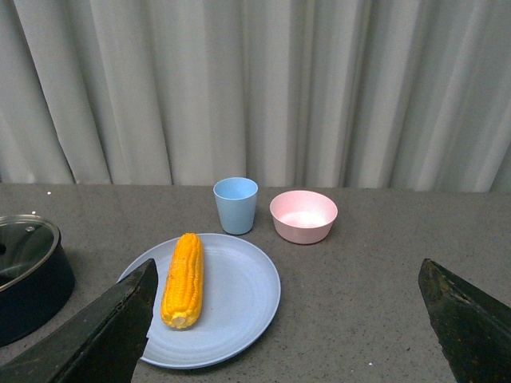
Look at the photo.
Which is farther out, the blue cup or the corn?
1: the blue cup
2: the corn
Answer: 1: the blue cup
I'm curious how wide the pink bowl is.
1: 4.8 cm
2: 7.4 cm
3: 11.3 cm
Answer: 3: 11.3 cm
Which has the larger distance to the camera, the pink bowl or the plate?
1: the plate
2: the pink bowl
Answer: 2: the pink bowl
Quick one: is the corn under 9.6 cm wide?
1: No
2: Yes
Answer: 2: Yes
